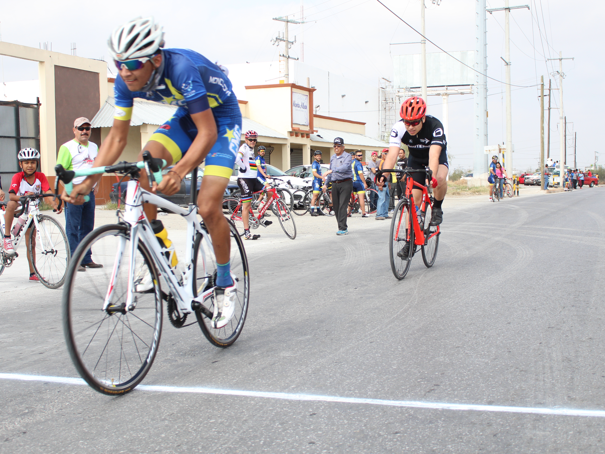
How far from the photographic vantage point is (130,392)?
10.6ft

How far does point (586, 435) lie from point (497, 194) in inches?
961

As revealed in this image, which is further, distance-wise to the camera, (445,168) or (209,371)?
(445,168)

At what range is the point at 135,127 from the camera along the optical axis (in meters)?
24.3

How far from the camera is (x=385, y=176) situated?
6436 millimetres

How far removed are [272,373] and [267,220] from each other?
848 centimetres

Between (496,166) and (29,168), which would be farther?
(496,166)

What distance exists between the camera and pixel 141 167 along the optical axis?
9.99 ft

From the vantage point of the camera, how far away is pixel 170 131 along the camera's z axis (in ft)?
12.5

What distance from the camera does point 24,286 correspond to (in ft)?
23.3

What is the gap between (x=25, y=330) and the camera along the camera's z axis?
4885 mm

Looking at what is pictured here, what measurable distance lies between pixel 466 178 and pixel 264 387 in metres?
47.1

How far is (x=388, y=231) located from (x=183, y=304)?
9.30 meters

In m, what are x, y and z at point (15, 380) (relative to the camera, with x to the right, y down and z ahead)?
(-1.74, 0.93, 3.56)

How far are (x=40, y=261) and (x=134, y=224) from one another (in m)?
4.48

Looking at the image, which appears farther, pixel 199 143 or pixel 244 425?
pixel 199 143

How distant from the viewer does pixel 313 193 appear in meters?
17.4

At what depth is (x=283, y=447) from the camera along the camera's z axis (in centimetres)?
256

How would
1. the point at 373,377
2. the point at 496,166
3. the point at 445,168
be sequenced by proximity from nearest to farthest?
the point at 373,377
the point at 445,168
the point at 496,166

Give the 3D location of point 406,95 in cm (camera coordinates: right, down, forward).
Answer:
(1201, -1520, 6671)

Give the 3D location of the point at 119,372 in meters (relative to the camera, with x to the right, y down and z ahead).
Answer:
(-1.02, 0.81, 3.23)

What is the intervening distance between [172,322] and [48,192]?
5078 millimetres

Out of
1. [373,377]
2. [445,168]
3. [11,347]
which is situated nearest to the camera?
[373,377]
